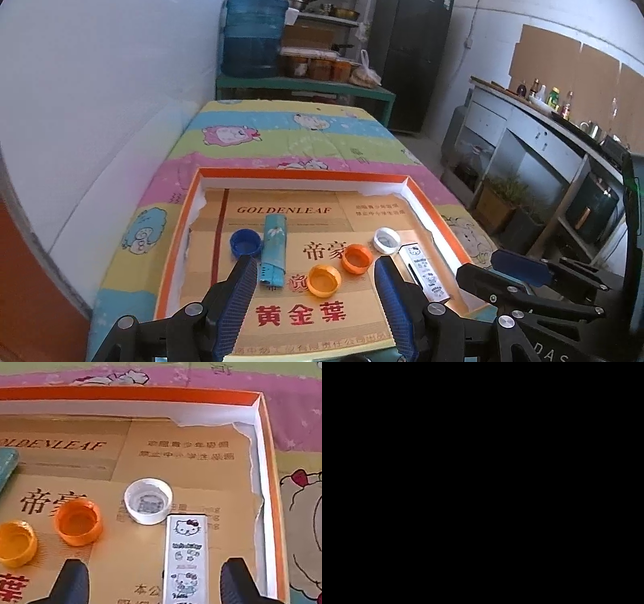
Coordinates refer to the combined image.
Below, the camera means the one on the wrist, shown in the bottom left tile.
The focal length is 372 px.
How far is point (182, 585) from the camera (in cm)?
19.8
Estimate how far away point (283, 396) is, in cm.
35.9
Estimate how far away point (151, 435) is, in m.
0.314
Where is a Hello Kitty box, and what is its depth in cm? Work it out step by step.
Position in the image: (187, 576)
Endpoints: (163, 576), (208, 576)
Apparent span = 208 − 163 = 45 px
True span ≈ 2.5 cm
Depth = focal length × true span / apparent span = 372 × 2.5 / 45 = 20.7 cm
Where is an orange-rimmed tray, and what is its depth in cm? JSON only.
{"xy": [274, 509], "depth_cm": 22.0}
